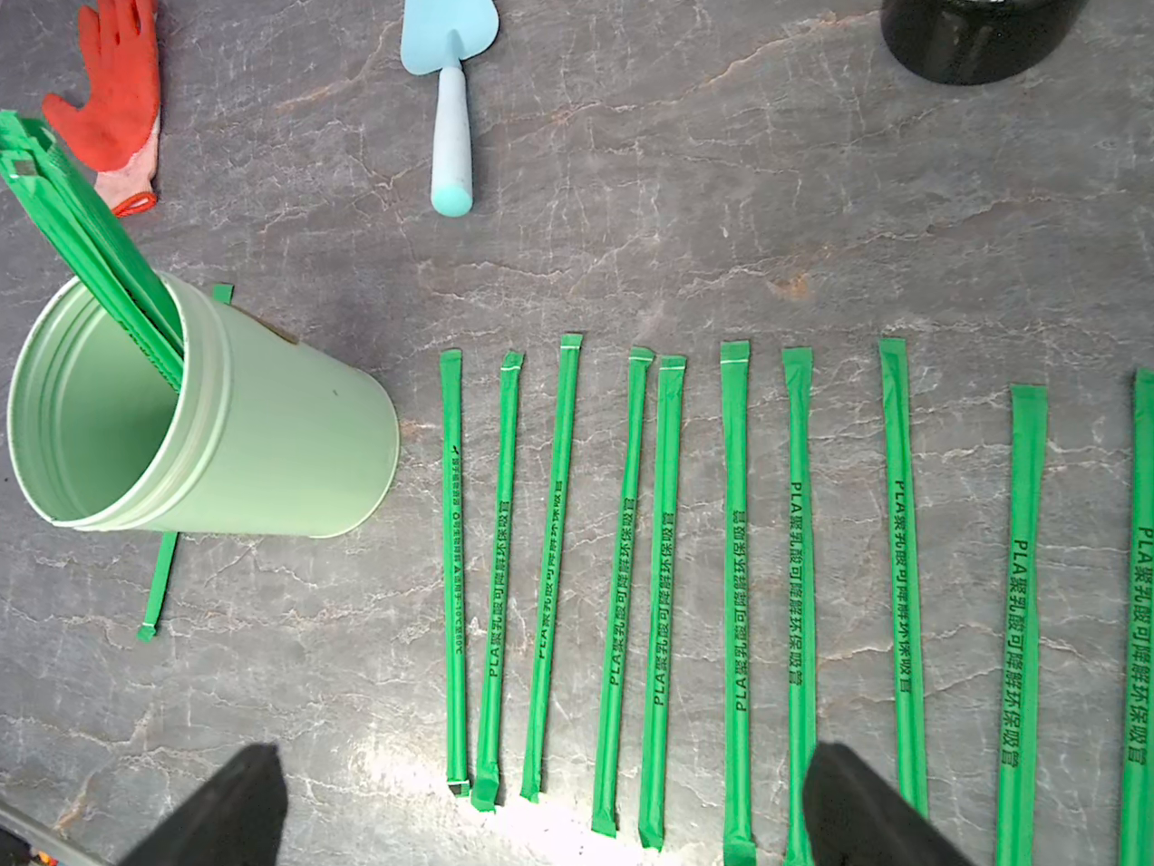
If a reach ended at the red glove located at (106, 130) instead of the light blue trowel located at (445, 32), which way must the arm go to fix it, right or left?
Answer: right
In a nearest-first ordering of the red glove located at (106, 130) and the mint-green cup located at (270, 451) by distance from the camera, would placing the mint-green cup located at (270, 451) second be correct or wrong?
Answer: wrong
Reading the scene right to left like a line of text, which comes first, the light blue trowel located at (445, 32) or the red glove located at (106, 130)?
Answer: the light blue trowel
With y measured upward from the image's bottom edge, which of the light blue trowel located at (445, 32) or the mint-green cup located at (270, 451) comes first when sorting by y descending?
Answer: the light blue trowel
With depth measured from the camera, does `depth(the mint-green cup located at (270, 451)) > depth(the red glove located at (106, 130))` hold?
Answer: no
